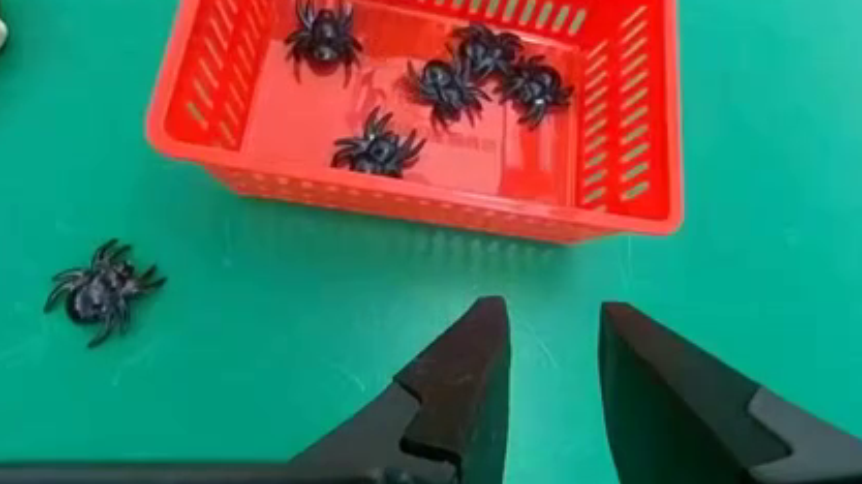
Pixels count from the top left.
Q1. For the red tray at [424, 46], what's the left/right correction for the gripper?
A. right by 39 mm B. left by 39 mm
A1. B

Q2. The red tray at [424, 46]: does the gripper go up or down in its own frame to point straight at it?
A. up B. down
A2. A

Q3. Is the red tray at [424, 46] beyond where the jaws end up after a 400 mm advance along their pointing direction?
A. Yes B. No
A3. B

